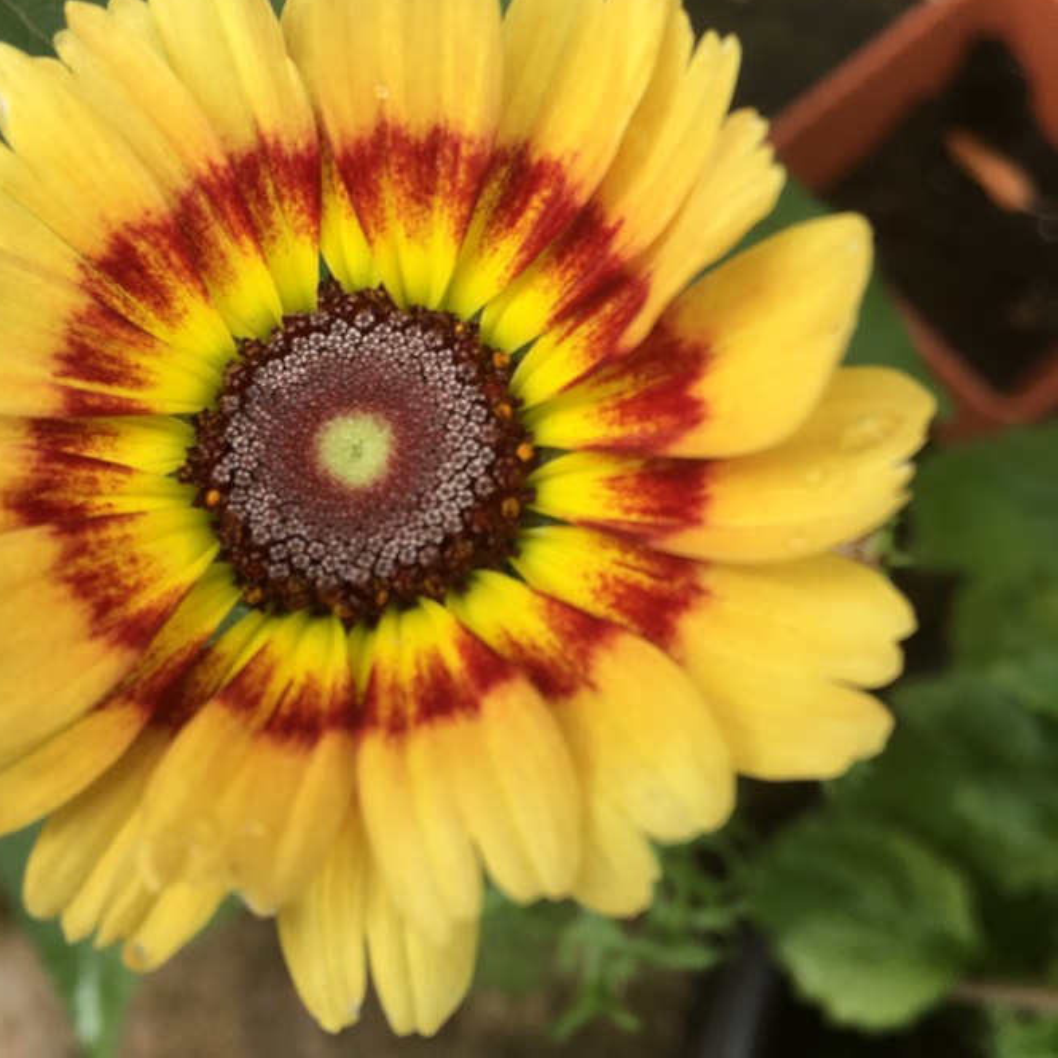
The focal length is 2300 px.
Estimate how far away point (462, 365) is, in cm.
14.5
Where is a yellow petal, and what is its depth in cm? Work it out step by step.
Pixel: (760, 486)
Edges: (540, 512), (923, 442)
Size in the image = √((923 - 540)² + (512 - 442)²) = 389 px
Actual size ≈ 2.1 cm
Depth = focal length × actual size / size in the image = 2300 × 2.1 / 389 = 12.4 cm
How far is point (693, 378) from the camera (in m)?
0.13
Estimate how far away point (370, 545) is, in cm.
14.3
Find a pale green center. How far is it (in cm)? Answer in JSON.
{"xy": [356, 448], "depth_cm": 14.5}
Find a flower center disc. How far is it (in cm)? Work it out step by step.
Pixel: (364, 459)
Edges: (217, 520), (510, 395)
Size in the image = √((510 - 217)² + (520 - 395)²) = 319 px
Actual size ≈ 2.0 cm
Depth = focal length × actual size / size in the image = 2300 × 2.0 / 319 = 14.4 cm
